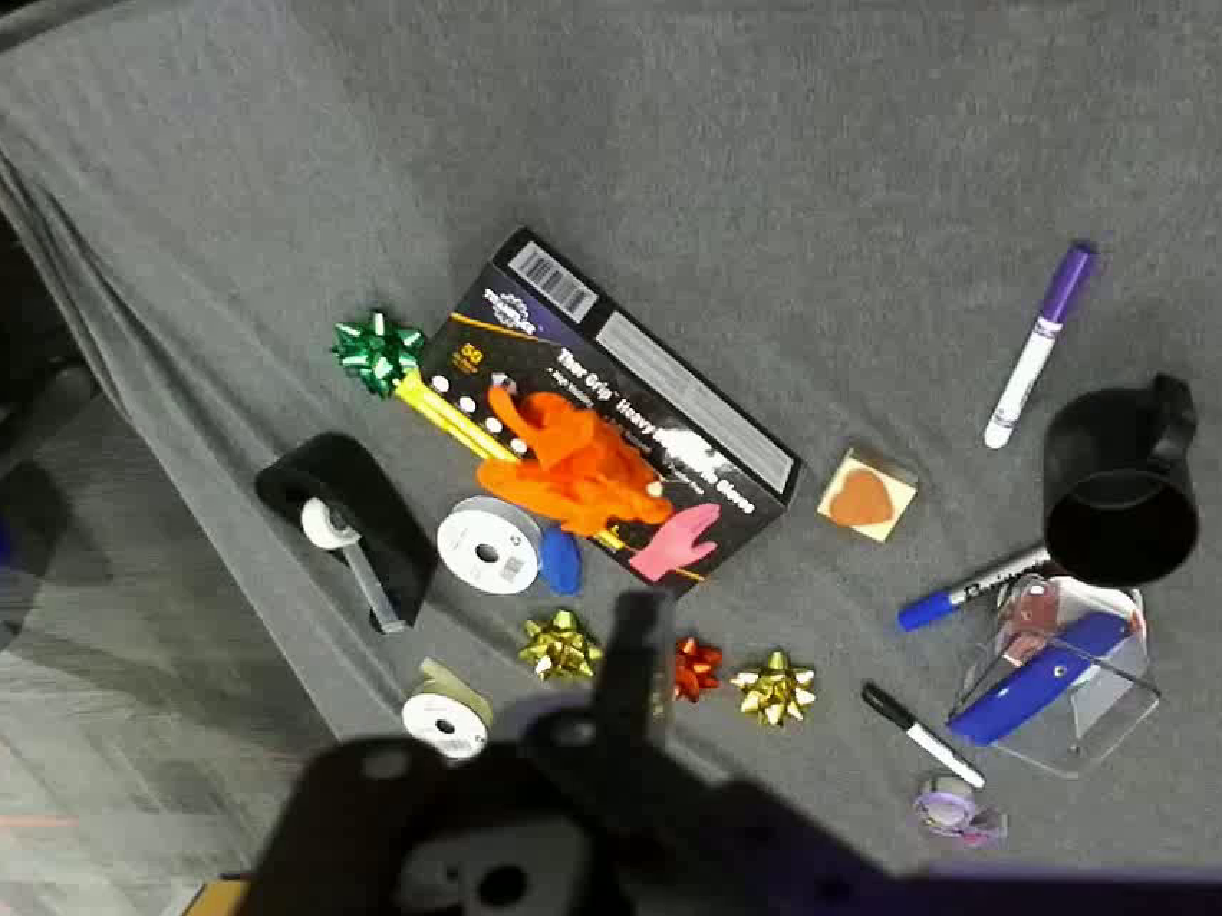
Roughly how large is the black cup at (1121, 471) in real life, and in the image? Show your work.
True span ≈ 11.8 cm
Endpoints: (1121, 389), (1121, 586)
Span in pixels = 586 - 389 = 197 px
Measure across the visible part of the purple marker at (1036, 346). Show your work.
True span ≈ 14.3 cm
Endpoints: (989, 447), (1085, 245)
Span in pixels = sqrt((1085 - 989)^2 + (447 - 245)^2) = 224 px
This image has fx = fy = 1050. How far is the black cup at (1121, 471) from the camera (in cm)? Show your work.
Distance from the camera = focal length * true span / span in pixels = 1050 * 11.8 / 197 = 62.9 cm
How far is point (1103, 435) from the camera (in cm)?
60.8
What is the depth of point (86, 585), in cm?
229.6
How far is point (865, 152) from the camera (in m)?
0.61
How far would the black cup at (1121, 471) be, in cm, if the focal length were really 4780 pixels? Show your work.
Distance from the camera = focal length * true span / span in pixels = 4780 * 11.8 / 197 = 286.3 cm
